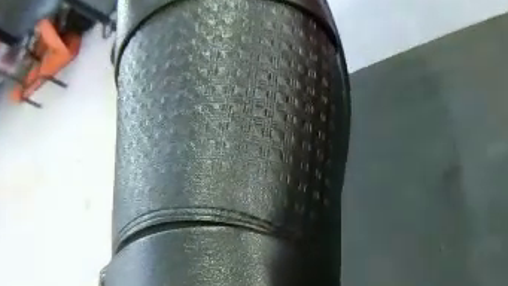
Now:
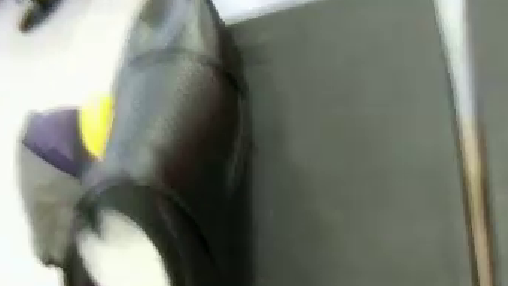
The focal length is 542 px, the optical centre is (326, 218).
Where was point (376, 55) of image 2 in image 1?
out of view
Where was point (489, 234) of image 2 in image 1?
out of view
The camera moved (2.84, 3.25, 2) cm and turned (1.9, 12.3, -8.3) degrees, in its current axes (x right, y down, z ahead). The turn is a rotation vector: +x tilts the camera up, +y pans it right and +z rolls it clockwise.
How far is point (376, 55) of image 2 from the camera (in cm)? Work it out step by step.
In image 1: out of view, so can't triangulate
Depth ≈ 28.8 cm
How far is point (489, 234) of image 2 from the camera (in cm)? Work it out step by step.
In image 1: out of view, so can't triangulate
Depth ≈ 26.5 cm
